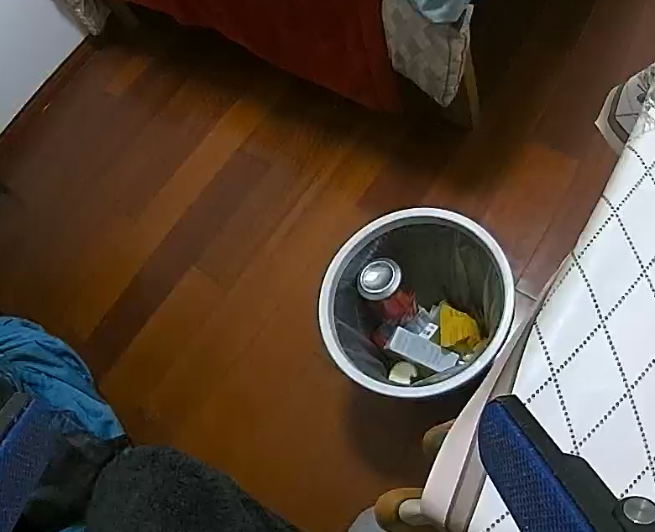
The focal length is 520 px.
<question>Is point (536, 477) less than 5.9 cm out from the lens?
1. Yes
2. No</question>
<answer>2</answer>
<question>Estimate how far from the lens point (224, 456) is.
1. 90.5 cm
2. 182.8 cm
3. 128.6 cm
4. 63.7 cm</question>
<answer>1</answer>
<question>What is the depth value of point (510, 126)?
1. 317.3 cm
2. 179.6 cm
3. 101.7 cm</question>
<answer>3</answer>
